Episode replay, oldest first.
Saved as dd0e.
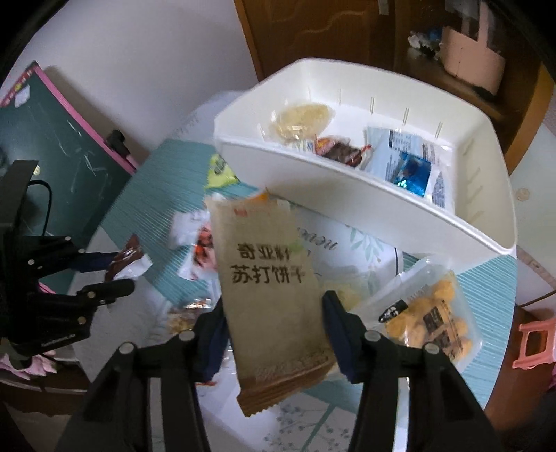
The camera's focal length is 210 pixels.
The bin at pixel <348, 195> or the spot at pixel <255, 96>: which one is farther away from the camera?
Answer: The spot at pixel <255, 96>
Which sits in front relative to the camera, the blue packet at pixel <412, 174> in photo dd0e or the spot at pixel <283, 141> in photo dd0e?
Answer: The blue packet at pixel <412, 174> in photo dd0e
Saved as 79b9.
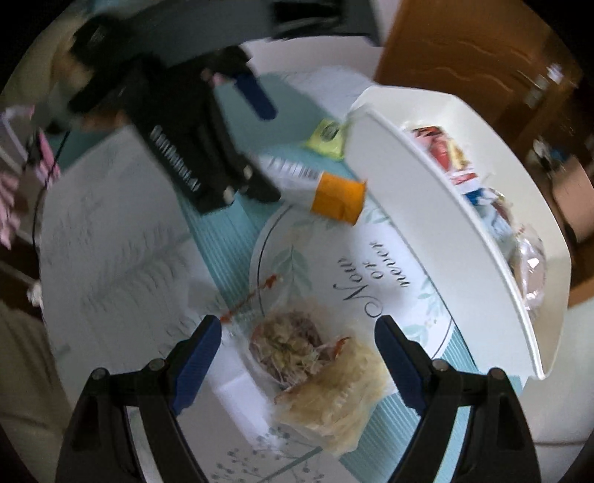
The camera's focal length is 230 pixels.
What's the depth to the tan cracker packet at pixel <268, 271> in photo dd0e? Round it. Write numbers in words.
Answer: Four inches
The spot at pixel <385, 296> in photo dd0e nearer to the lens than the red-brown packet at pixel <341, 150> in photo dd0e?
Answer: Yep
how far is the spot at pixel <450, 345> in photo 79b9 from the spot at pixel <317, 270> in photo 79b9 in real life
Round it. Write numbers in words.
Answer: Six inches
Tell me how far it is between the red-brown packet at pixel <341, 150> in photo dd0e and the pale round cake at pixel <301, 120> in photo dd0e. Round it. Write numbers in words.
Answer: Three inches
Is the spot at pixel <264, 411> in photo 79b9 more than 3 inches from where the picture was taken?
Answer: Yep
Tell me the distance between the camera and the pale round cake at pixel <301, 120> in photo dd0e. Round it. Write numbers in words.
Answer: Ten inches
